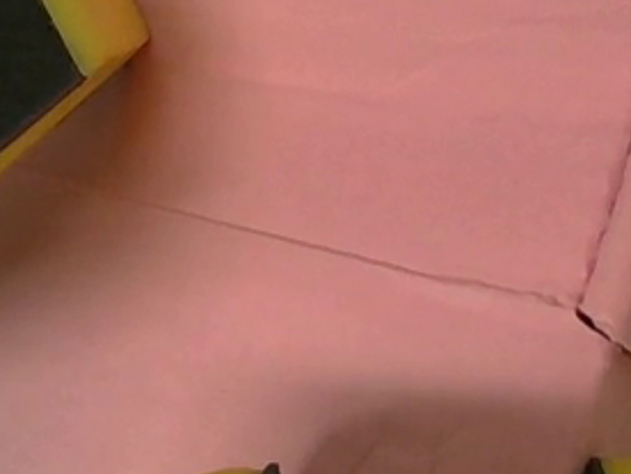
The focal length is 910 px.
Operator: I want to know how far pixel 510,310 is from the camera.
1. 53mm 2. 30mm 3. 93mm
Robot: 3
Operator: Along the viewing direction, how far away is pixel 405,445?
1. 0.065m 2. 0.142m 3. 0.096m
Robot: 3
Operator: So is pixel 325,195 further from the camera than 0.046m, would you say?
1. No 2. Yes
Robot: 2
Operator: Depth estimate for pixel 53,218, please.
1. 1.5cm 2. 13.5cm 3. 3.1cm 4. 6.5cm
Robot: 2
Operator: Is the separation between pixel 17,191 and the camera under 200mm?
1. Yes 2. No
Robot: 1
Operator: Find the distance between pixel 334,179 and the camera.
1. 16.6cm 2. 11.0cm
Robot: 2
